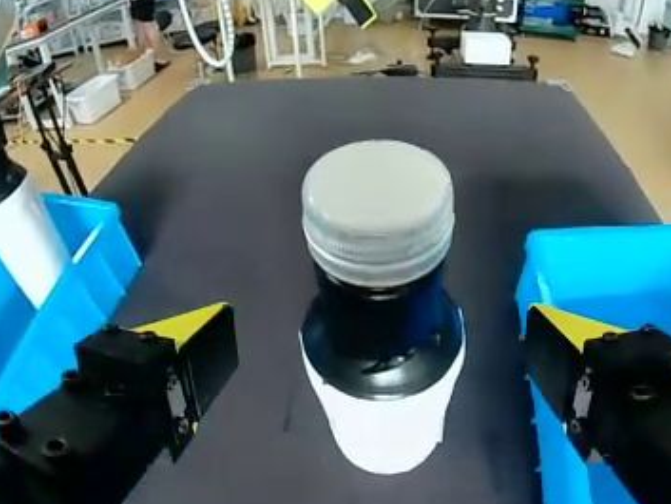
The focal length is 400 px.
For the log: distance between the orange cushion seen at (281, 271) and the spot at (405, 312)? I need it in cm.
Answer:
This photo doesn't show any orange cushion.
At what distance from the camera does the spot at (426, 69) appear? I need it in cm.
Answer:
252 cm
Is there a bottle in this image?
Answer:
yes
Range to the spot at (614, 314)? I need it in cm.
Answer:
26 cm
